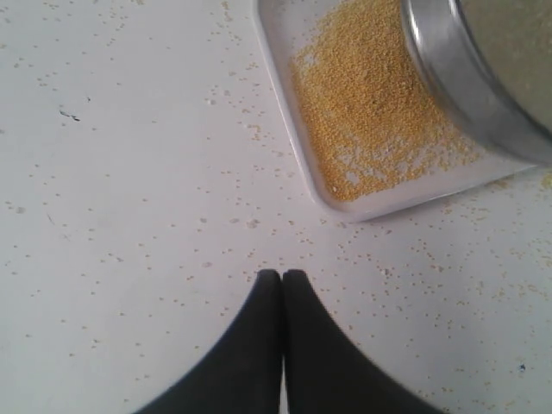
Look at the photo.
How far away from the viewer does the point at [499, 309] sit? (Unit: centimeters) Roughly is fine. Approximately 31 cm.
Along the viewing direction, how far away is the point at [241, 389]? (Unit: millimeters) Its depth is about 65 mm.
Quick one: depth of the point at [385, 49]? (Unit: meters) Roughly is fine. That's 0.33 m.
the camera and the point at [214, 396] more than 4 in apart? No.
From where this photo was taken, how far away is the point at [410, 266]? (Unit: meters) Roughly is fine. The depth is 0.31 m.
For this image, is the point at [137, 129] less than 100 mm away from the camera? No.
